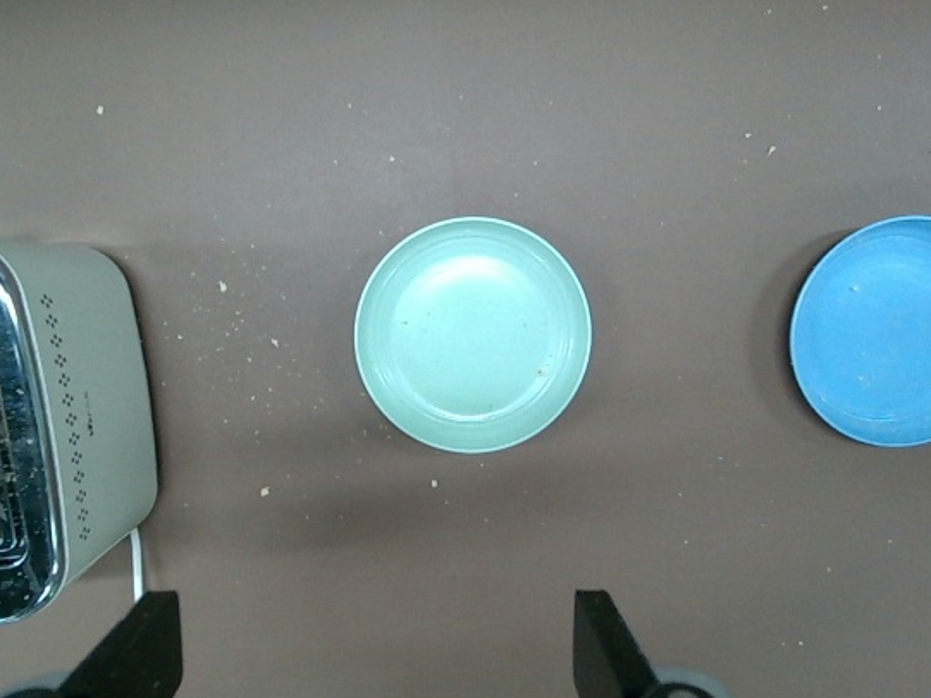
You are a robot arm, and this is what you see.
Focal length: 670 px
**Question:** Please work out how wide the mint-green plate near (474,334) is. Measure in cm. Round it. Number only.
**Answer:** 20

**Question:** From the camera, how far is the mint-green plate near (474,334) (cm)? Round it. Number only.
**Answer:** 58

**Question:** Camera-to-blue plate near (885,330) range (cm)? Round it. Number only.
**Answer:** 58

